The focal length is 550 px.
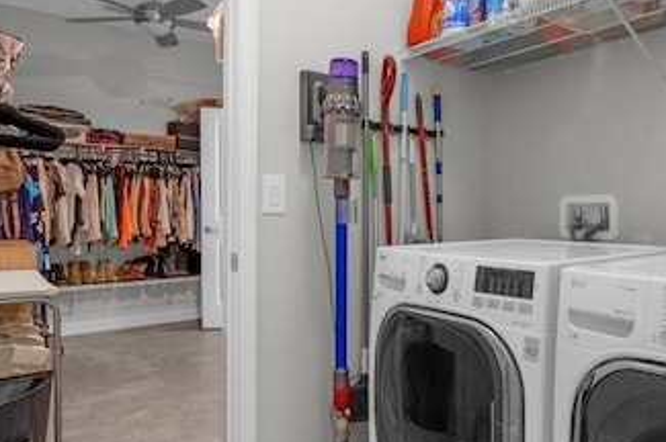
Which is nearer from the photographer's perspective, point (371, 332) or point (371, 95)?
point (371, 332)

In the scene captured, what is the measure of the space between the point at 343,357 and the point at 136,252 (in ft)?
13.7

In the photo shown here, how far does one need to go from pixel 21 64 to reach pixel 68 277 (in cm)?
183

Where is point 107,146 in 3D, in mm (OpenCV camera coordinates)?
(-1840, -640, 5216)

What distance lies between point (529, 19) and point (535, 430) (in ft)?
3.91

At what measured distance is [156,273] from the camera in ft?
18.2

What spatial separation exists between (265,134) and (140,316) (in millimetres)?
4156

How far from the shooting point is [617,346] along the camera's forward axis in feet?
3.09

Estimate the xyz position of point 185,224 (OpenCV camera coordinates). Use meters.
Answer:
(-1.30, 0.03, 5.55)

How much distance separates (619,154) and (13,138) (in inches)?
109

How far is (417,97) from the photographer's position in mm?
2147

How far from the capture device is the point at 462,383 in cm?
137

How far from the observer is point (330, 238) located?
77.0 inches

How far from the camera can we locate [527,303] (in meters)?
1.14

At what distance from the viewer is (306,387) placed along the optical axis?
1.91 m

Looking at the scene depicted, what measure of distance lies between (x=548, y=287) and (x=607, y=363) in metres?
0.20

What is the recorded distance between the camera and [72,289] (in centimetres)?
506

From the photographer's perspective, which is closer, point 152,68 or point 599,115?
point 599,115

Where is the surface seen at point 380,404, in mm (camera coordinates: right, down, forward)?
(152, 536, 1623)

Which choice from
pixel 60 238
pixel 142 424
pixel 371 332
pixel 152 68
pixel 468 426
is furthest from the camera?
pixel 152 68

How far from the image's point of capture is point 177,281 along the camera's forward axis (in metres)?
5.63

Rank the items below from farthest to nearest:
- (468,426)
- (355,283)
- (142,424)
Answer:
(142,424) → (355,283) → (468,426)

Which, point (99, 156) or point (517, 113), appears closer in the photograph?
point (517, 113)
